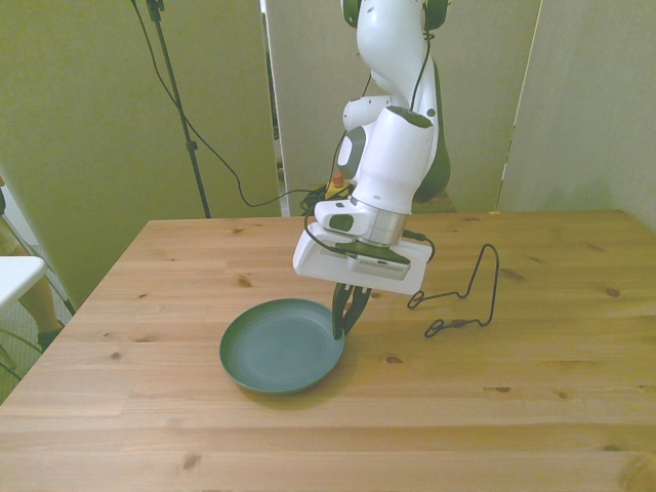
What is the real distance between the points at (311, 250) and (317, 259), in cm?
1.8
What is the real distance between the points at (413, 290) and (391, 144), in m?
0.227
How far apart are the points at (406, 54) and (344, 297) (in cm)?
40.0
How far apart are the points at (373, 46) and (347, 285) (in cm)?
39.0
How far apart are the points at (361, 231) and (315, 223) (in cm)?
6.8
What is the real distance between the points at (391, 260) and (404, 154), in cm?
16.0
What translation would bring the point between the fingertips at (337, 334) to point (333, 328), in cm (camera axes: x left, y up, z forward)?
0.7, 1.2, -1.2
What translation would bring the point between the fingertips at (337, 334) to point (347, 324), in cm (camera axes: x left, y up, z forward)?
-1.5, 1.9, -1.6
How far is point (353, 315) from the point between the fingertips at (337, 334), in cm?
4.6
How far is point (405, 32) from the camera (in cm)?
64.0
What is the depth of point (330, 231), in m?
0.546
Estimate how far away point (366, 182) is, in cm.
54.3
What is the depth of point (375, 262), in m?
0.586
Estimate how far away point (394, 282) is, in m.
0.602
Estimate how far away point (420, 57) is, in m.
0.654
